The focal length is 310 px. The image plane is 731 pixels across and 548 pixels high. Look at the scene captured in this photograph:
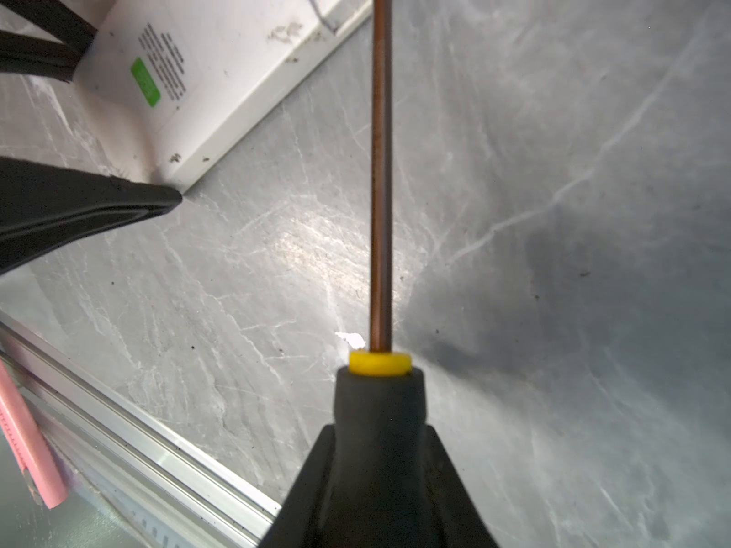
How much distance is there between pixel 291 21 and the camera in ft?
0.292

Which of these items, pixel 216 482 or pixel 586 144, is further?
pixel 216 482

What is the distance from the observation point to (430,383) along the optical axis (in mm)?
127

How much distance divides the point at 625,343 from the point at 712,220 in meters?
0.040

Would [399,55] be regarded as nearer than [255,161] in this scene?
Yes

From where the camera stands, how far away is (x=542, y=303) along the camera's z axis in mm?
103

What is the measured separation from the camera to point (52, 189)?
0.279 ft

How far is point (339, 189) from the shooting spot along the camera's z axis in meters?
0.116

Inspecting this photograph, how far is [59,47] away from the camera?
0.389 feet

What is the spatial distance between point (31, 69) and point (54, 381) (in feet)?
0.714

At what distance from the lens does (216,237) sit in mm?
144

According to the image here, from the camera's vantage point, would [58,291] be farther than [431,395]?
Yes

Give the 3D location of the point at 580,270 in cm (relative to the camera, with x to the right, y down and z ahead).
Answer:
(6.9, -0.1, 9.6)

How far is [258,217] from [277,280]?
2.7cm

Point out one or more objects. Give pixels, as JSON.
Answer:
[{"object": "screwdriver", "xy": [378, 403]}]

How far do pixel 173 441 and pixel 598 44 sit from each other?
27.7 cm

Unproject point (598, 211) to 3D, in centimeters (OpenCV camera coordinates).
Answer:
(7.0, -1.8, 9.0)

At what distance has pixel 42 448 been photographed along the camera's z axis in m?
0.259
